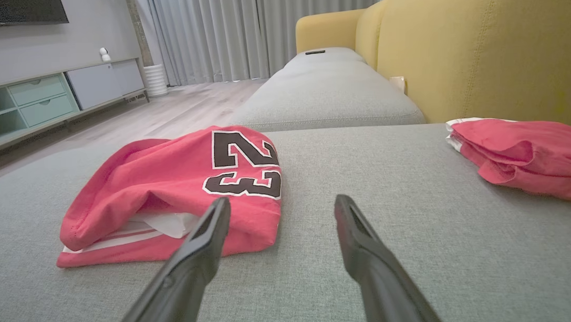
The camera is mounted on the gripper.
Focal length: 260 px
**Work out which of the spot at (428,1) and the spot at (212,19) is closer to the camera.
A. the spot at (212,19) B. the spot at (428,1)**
B

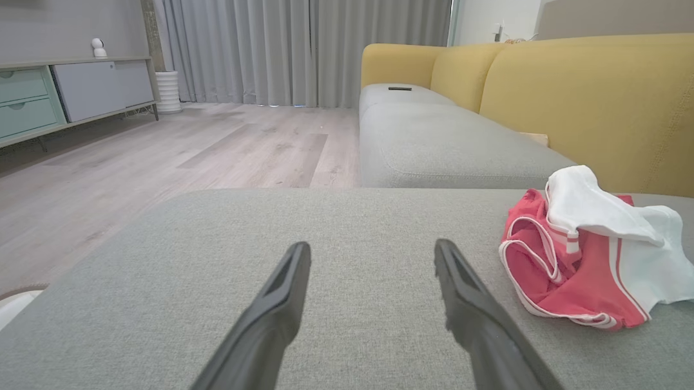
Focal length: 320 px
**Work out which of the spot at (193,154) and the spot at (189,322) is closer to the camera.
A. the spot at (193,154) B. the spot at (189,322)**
B

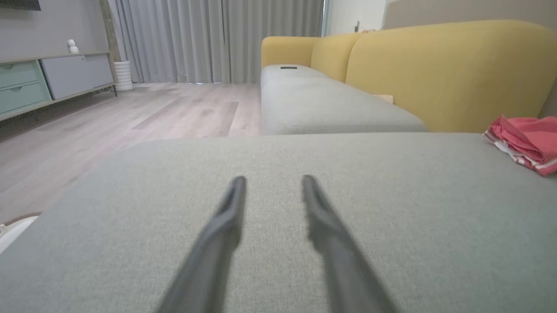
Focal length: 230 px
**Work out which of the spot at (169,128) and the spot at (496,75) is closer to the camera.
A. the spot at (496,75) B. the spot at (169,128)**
A

